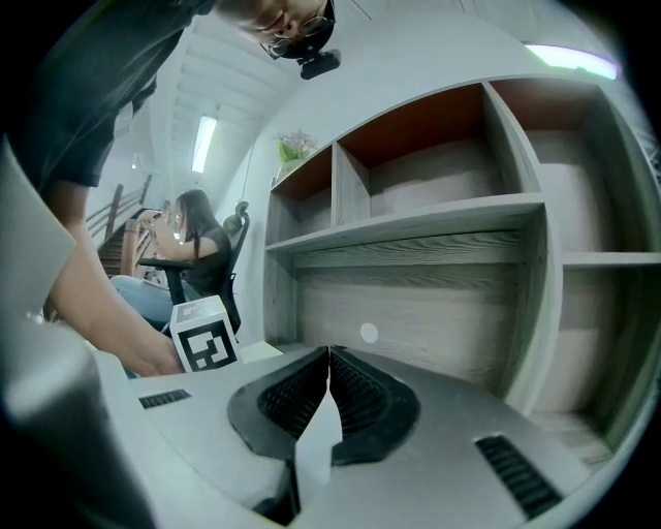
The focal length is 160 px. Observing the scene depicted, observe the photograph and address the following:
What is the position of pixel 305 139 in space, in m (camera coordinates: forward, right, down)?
(0.437, -0.086, -0.432)

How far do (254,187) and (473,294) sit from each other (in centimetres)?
130.8

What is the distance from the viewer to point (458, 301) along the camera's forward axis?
24.8cm

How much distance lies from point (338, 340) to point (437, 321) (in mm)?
293

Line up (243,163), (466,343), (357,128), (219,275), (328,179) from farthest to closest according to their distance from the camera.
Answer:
1. (243,163)
2. (219,275)
3. (328,179)
4. (357,128)
5. (466,343)

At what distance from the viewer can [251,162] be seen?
44.77 inches

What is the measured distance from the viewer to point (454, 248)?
0.809 feet

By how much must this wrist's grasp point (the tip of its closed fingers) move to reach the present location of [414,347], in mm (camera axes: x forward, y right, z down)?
(198, 197, 129)

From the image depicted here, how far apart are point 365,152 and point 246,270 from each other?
1.068 meters

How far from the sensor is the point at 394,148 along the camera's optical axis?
30.5 cm

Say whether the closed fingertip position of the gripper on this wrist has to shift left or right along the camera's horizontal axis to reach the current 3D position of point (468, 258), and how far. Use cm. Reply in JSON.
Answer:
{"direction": "right", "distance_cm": 26.1}

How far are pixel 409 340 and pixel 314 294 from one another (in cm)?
33.0

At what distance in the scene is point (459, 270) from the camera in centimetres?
24.6

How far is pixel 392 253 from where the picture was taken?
0.337 metres

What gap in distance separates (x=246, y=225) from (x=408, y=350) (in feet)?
3.069

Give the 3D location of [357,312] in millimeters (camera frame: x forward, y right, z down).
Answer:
(412, 74, 123)

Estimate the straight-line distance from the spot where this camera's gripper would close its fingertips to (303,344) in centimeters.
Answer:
54.7

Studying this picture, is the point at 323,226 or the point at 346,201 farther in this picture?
the point at 323,226

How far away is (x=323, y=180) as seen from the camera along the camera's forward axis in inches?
18.54

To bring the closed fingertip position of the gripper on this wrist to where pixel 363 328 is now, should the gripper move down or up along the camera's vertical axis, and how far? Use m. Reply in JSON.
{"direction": "down", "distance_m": 0.111}

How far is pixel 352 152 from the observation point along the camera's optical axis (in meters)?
0.330

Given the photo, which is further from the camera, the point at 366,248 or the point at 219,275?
the point at 219,275

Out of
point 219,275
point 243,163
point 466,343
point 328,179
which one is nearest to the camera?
point 466,343

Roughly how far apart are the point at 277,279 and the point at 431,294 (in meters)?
0.460

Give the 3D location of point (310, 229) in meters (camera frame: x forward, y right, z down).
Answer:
(0.538, -0.072, -0.133)

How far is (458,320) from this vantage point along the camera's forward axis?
0.246 m

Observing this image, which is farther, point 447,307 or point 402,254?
point 402,254
